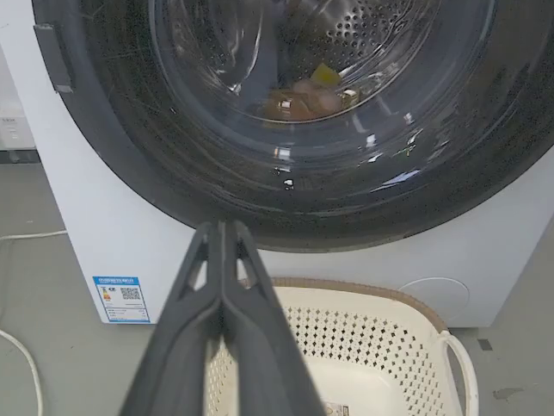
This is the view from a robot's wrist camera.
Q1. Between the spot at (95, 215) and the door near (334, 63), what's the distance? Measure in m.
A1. 0.343 meters.

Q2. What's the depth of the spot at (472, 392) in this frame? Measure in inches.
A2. 17.5 inches.

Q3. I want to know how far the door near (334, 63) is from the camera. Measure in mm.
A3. 449 millimeters.

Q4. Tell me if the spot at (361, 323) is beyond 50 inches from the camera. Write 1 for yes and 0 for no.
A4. 0

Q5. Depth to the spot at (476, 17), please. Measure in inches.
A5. 15.7 inches.

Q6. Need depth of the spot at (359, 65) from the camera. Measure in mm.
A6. 450 millimeters.

